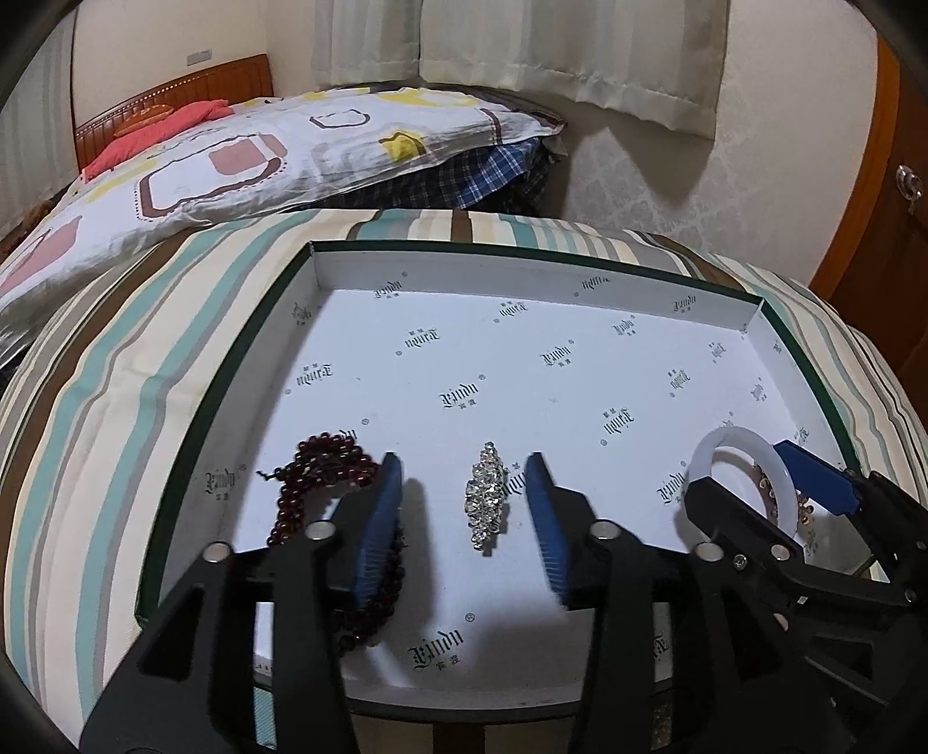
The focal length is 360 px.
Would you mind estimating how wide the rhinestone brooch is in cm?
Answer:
1.5 cm.
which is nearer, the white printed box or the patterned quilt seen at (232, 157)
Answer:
The white printed box.
